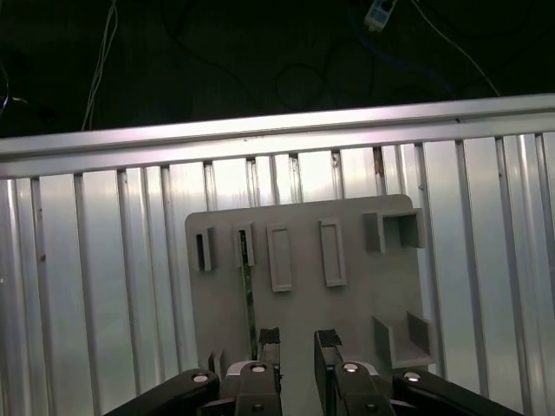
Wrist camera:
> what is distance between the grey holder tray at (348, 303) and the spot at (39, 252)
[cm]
around 28.9 cm
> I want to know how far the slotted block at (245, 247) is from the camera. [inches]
around 11.5 in
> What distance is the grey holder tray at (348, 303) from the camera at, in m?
around 0.309 m
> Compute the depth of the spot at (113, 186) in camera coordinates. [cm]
around 31.5 cm
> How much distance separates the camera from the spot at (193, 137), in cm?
around 31.8 cm
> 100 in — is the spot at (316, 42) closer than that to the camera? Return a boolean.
true
